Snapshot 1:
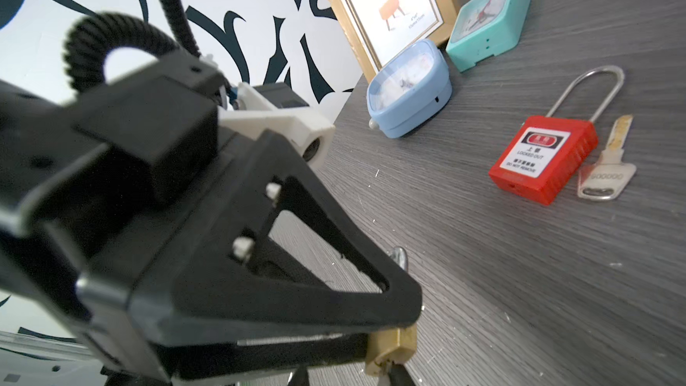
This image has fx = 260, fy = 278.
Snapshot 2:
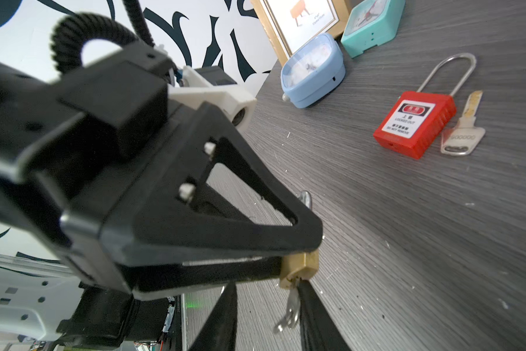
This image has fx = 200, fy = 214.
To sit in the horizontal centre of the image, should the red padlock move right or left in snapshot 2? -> left
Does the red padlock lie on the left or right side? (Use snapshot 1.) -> right
